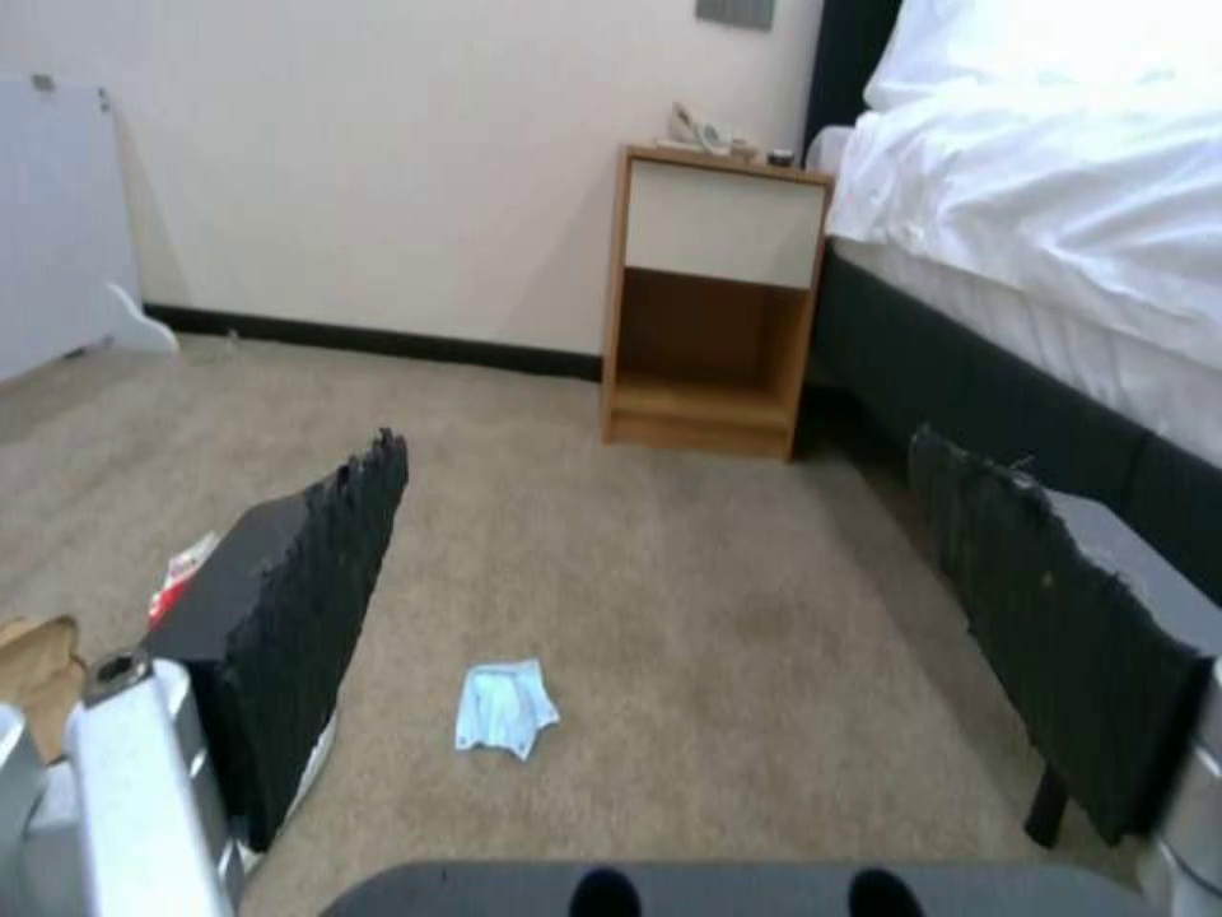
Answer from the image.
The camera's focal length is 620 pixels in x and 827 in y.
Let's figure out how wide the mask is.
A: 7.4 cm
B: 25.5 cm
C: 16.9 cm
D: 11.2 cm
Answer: D
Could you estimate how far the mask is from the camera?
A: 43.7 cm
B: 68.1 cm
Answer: B
